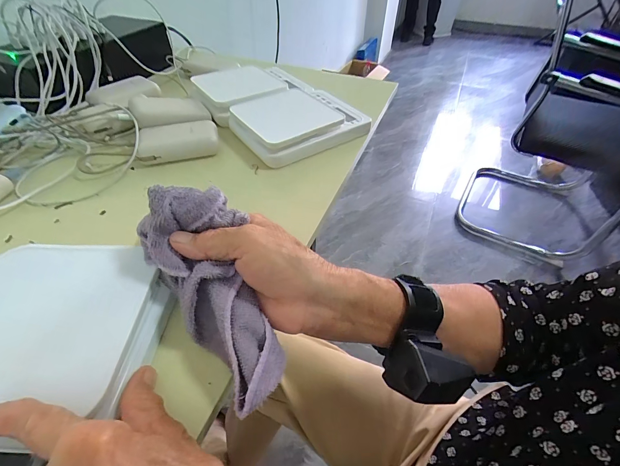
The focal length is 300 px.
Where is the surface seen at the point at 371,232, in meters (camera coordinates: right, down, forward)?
(0.272, -0.004, 1.320)

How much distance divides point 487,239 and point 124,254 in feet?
4.575

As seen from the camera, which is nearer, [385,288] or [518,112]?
[385,288]

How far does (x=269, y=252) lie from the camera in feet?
0.643

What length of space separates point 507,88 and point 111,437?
297.1cm

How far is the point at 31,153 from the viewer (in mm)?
415

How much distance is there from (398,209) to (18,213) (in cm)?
130.3

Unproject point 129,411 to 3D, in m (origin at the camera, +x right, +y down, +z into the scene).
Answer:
(-0.107, 0.106, 0.178)

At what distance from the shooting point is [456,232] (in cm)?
133.1

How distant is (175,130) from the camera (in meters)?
0.405

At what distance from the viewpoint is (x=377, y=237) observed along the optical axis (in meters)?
1.294

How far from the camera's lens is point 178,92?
559 millimetres

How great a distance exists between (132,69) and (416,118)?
1.910 metres

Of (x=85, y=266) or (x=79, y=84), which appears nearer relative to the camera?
(x=85, y=266)

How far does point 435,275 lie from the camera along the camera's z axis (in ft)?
3.845

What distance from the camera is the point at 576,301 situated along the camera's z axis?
0.235m

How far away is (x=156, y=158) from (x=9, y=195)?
0.164 meters

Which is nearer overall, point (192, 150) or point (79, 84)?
point (192, 150)

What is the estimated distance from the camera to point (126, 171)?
38.9 cm

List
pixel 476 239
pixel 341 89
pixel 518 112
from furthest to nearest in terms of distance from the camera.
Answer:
pixel 518 112 > pixel 476 239 > pixel 341 89

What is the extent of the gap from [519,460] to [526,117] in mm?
1102

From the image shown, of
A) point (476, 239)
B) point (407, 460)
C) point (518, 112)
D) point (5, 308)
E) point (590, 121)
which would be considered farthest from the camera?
point (518, 112)

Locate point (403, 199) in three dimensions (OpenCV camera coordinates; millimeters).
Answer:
(459, -165, 1464)
